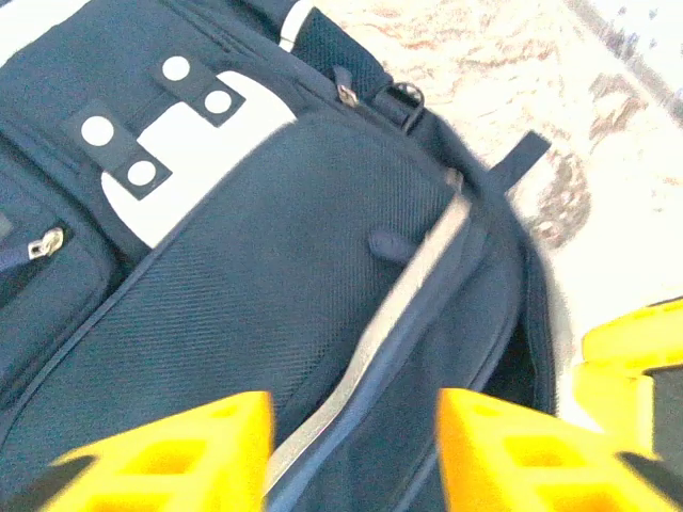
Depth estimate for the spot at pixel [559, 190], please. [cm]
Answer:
37.8 cm
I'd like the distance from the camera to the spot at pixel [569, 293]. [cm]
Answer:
34.5 cm
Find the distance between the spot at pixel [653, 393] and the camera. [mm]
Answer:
136 mm
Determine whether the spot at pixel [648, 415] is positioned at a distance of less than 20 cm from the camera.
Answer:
Yes
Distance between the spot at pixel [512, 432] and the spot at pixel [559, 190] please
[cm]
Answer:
36.2 cm
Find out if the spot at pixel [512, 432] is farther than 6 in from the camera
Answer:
No
